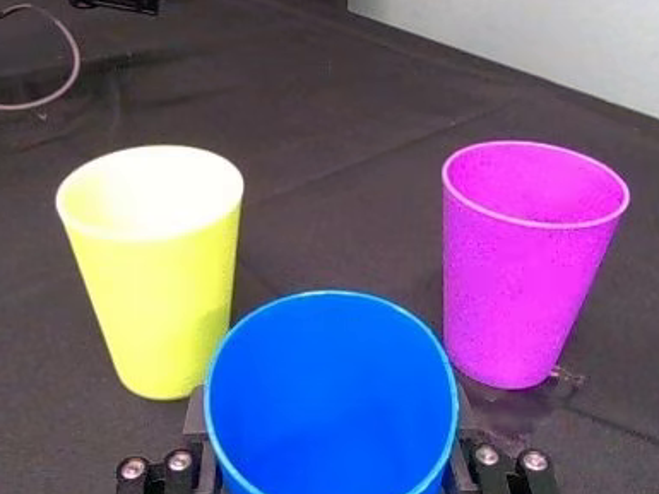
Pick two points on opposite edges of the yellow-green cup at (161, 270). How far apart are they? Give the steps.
Physical size ≈ 5.6 cm
Opposite edges: (88, 297), (239, 242)
Size in the image = sqrt((239 - 88)^2 + (297 - 242)^2) = 161 px
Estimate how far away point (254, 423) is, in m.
0.18
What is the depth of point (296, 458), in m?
0.19
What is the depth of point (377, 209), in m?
0.38
